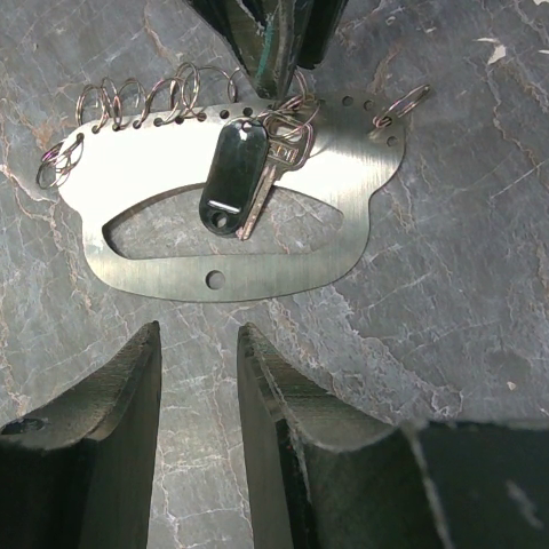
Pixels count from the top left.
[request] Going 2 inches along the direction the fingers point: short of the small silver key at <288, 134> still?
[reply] Yes.
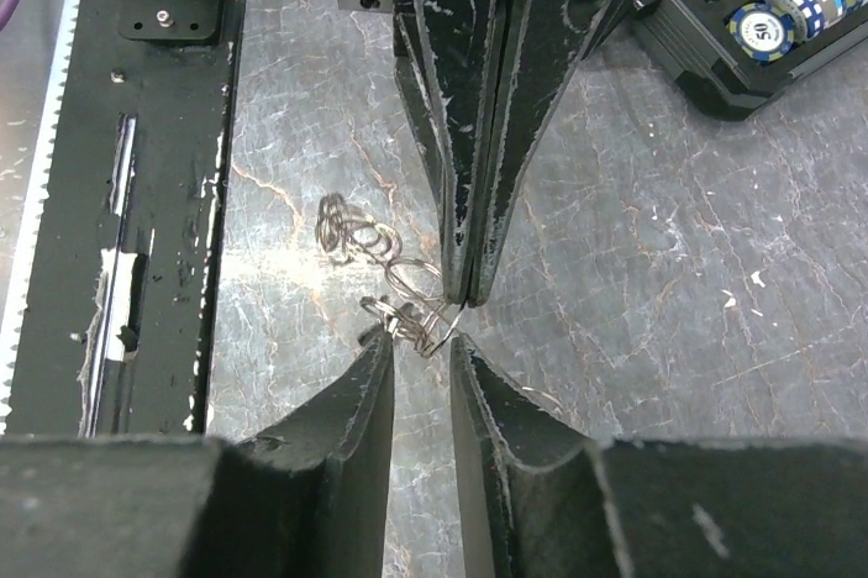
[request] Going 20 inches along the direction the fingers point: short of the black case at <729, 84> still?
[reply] No.
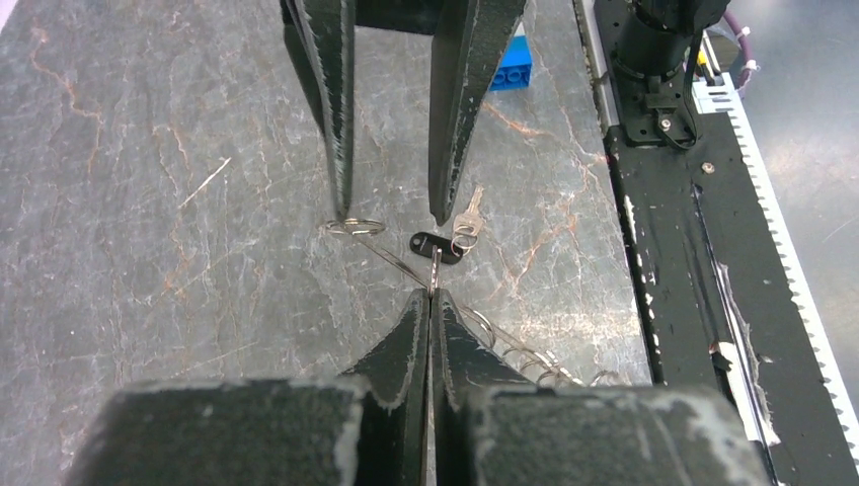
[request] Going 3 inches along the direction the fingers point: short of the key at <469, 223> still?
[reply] Yes.
